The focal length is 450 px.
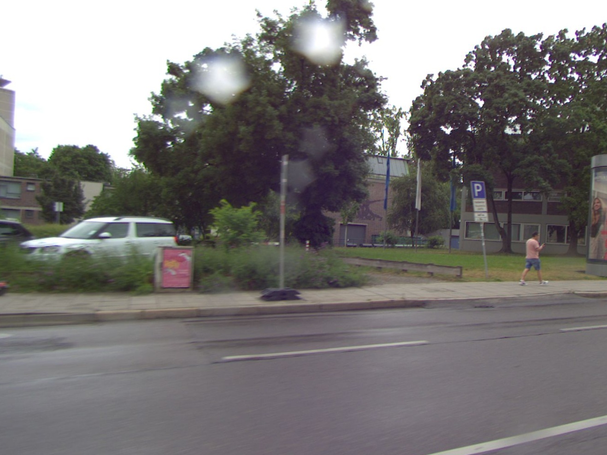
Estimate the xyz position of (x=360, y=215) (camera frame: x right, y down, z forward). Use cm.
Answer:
(824, -161, 6473)

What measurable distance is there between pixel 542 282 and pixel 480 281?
2007 mm

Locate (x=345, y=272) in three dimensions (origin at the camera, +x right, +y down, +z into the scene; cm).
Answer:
(116, 119, 1232)

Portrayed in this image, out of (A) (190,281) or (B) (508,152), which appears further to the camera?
(B) (508,152)

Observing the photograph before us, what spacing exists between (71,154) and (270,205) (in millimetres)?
55122

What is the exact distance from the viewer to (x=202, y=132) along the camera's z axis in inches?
827

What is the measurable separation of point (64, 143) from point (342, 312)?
83.1 meters

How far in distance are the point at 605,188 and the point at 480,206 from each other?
6233 millimetres

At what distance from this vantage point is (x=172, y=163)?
30.0m

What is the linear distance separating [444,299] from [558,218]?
110 feet

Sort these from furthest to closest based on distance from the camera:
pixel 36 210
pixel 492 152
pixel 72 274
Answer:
1. pixel 36 210
2. pixel 492 152
3. pixel 72 274

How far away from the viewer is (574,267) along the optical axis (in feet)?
58.3

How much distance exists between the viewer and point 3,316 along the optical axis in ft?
26.2

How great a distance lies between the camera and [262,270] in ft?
38.0

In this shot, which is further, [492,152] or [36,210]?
[36,210]

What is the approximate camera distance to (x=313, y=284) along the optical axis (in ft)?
39.5

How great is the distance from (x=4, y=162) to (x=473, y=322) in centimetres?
8255

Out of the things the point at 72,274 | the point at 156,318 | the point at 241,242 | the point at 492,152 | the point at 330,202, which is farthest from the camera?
the point at 492,152

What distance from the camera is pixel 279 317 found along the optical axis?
9.21 metres

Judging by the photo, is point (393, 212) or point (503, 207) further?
point (393, 212)

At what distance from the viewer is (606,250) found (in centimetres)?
1704

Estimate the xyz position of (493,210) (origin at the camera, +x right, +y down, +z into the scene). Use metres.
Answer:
(14.85, -1.29, 34.04)

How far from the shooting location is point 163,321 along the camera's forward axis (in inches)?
339
